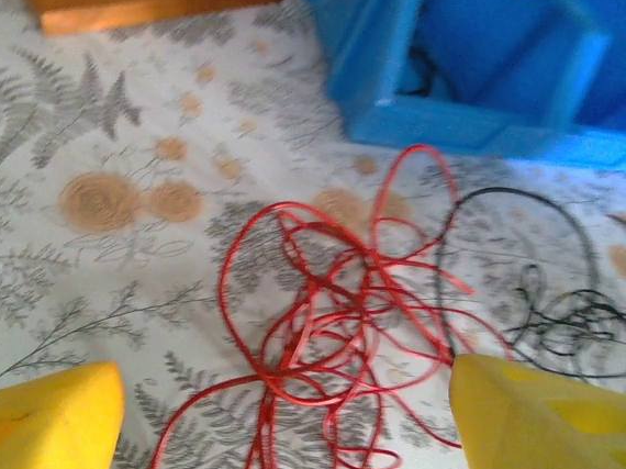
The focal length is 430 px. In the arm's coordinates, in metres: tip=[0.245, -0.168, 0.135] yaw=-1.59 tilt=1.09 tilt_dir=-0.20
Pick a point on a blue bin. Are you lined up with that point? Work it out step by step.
Blue bin: pixel (532, 70)
Going straight down, the gripper lands at: (198, 447)
Gap right in the image ~ 0.210 m
Gap up in the image ~ 0.249 m
Image right, in the arm's axes = (cos(yaw), sin(yaw)) = (cos(-1.59), sin(-1.59)) = (-0.019, -1.000)
Image up, in the arm's axes = (-sin(yaw), cos(yaw)) = (1.000, -0.019)
Move = gap right * image right + gap up * image up = 0.210 * (-0.019, -1.000) + 0.249 * (1.000, -0.019) = (0.245, -0.215) m
Target = tip + move = (0.245, -0.168) + (0.245, -0.215) = (0.490, -0.383) m
Length of the move = sqrt(0.245**2 + (-0.215)**2) = 0.326 m
Lined up (within 0.02 m)? 0.326 >= 0.02, so no
